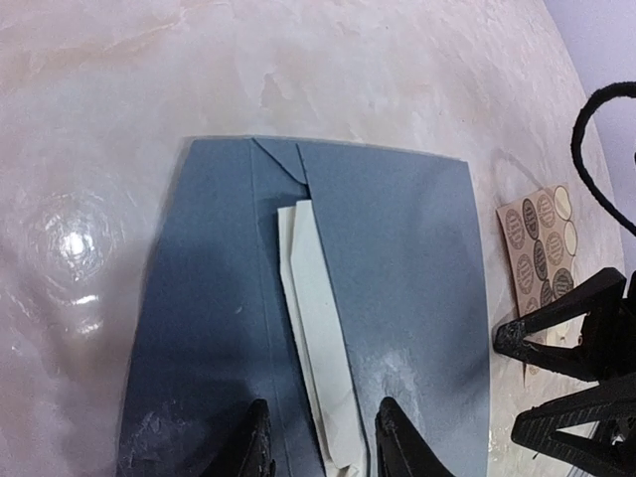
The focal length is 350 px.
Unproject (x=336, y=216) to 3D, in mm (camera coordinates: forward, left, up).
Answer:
(119, -6, 8)

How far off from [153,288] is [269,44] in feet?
0.304

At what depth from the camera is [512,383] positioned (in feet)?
0.566

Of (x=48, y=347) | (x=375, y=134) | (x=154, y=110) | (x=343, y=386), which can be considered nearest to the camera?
(x=48, y=347)

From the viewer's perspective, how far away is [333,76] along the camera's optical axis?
5.02 inches

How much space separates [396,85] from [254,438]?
5.75 inches

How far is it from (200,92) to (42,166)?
0.053m

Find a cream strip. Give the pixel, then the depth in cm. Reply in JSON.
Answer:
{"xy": [313, 308], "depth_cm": 11.0}

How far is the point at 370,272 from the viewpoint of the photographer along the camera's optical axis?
123 millimetres

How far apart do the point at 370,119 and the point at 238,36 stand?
0.198 ft

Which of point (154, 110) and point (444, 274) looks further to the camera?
point (444, 274)

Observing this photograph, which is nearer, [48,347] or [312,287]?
[48,347]

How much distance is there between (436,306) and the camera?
5.54 inches

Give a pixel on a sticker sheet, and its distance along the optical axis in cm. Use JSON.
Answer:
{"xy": [542, 248], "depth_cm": 20.3}

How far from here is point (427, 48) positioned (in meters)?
0.166

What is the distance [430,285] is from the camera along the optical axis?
140mm

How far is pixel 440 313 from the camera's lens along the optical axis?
0.142 metres

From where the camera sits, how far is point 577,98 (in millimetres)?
352

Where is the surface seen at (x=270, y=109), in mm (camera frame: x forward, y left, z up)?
(111, 16, 43)
